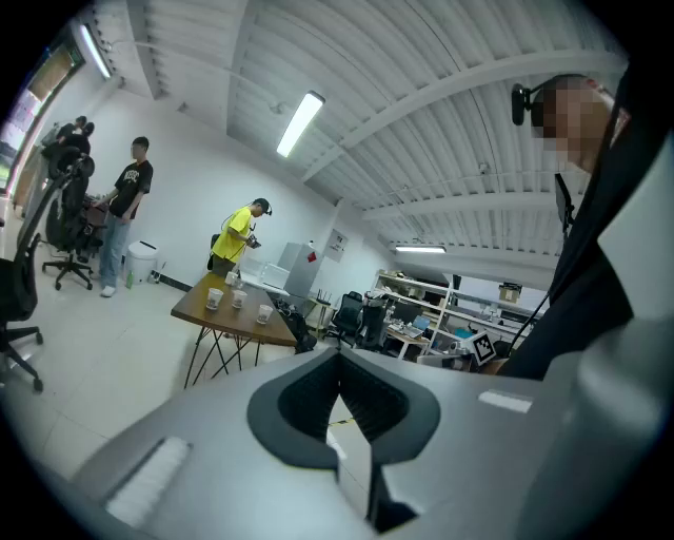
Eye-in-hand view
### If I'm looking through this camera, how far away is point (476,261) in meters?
2.84

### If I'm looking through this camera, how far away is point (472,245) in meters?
2.73

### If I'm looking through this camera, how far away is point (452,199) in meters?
1.91

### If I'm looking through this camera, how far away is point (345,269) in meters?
3.53

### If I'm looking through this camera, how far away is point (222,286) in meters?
1.06

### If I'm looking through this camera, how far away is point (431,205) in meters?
2.18

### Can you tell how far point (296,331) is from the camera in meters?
2.18

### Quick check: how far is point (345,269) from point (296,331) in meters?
1.81

